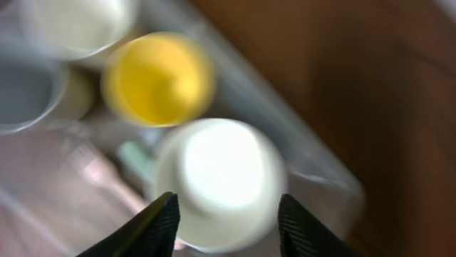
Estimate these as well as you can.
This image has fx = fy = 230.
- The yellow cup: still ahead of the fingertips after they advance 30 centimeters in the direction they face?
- no
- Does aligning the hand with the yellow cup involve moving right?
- no
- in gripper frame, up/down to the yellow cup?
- up by 1.1 centimeters
